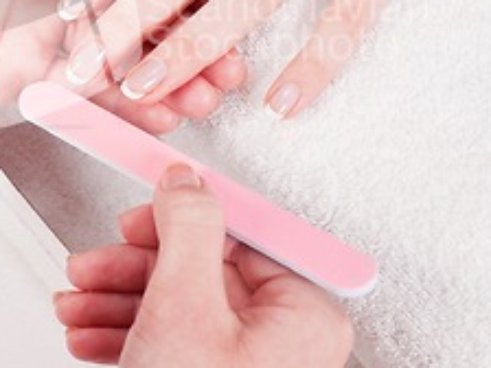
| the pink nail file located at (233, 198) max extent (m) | 0.131 |
